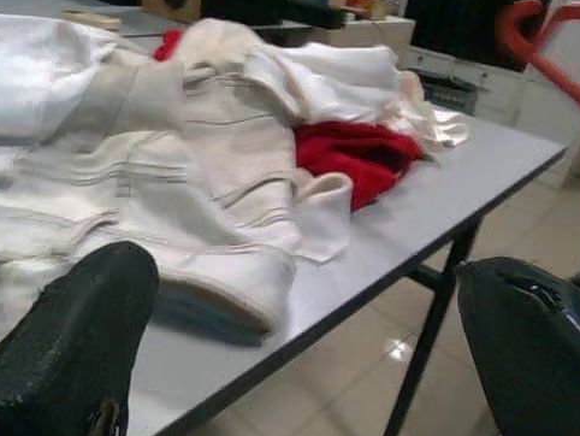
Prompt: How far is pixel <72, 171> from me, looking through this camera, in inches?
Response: 12.2 in

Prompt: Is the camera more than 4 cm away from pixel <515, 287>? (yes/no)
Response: Yes

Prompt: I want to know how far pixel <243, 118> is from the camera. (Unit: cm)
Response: 40.6 cm

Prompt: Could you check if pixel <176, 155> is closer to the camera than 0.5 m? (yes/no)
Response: Yes

